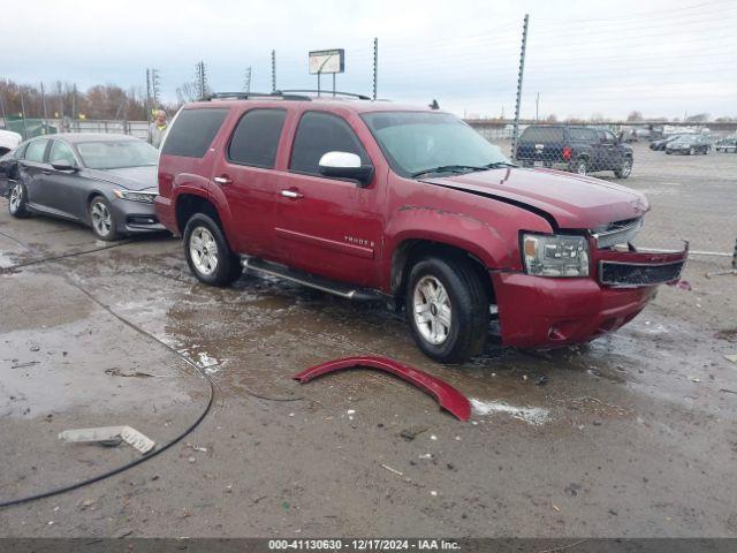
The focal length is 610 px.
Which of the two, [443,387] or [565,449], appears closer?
[565,449]

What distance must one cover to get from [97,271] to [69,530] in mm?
5152

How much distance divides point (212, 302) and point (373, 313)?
65.3 inches

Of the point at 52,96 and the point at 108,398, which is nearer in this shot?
the point at 108,398

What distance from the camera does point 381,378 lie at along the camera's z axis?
4.33m

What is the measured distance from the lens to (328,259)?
5191mm

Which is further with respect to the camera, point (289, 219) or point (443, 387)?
point (289, 219)

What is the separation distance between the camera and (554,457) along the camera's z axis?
3.39 metres

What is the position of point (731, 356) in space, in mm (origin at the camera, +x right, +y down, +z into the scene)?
(2912, 641, 4875)

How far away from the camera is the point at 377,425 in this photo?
369 centimetres

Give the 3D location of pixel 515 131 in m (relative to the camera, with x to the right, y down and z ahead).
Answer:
(2.43, -2.40, 10.09)

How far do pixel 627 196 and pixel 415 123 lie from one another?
188 centimetres

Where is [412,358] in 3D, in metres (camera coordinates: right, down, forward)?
(0.34, 0.64, 4.71)

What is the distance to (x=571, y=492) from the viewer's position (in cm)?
308

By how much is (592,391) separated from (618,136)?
1898 cm

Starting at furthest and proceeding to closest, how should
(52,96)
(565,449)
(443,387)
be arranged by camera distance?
(52,96)
(443,387)
(565,449)

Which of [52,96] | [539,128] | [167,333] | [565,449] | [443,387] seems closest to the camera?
[565,449]

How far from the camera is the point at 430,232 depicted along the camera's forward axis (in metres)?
4.32

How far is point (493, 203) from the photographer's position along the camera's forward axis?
13.4 feet

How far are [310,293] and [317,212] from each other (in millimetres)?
1560

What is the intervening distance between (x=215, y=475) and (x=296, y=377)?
1.21 metres

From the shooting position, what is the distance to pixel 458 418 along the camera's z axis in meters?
3.75

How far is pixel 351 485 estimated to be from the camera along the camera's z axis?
309 centimetres
